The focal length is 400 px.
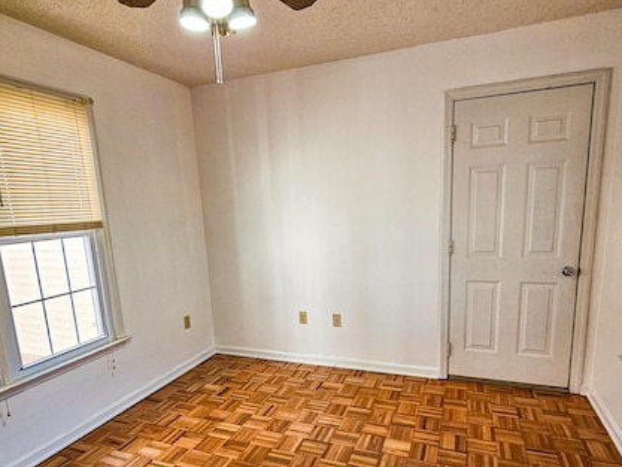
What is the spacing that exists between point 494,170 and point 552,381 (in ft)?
5.00

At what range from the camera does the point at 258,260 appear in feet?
11.3

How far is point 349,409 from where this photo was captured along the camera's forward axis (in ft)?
8.34

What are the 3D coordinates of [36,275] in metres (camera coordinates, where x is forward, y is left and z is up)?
(2.24, 1.55, -0.25)

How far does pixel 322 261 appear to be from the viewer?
3230 mm

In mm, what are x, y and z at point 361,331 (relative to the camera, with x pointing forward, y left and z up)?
(3153, -416, -818)

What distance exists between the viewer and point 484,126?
2.72 metres

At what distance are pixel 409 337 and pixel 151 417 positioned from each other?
1.95 metres

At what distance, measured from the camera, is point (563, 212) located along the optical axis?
102 inches

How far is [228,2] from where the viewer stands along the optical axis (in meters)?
1.28

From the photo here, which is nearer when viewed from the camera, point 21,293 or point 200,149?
point 21,293

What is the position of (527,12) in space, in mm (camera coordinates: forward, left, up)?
(2399, -1224, 1224)

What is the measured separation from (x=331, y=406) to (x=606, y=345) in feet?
5.75

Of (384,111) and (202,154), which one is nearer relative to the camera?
(384,111)

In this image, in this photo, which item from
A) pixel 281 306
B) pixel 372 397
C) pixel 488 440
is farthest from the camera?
pixel 281 306

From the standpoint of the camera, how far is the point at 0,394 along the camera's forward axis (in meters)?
1.94

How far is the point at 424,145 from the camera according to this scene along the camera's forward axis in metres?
2.86

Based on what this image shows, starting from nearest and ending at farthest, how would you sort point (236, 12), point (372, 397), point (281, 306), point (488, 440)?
point (236, 12) < point (488, 440) < point (372, 397) < point (281, 306)

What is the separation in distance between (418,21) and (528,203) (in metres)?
1.32

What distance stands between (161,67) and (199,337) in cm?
218

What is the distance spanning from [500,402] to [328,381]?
1.22m

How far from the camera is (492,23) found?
252cm
